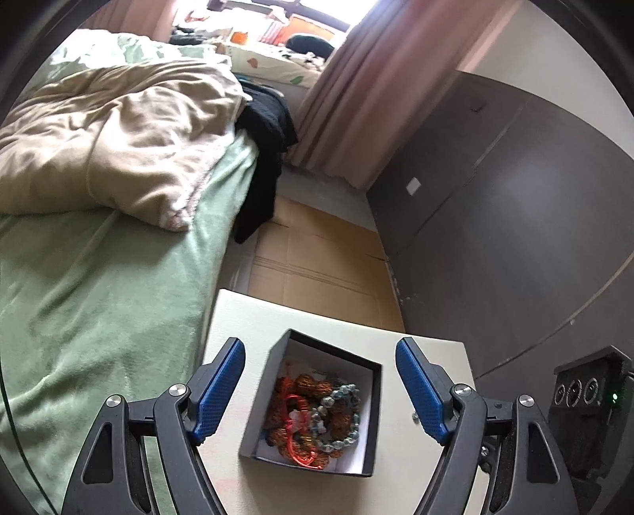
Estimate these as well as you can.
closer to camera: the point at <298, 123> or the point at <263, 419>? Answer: the point at <263, 419>
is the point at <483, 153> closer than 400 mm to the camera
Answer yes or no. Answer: no
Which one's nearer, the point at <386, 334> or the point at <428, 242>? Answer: the point at <386, 334>
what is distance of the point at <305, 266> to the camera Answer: 988 mm
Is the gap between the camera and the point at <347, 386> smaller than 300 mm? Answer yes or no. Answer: yes
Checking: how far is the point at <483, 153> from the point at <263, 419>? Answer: 1170 mm
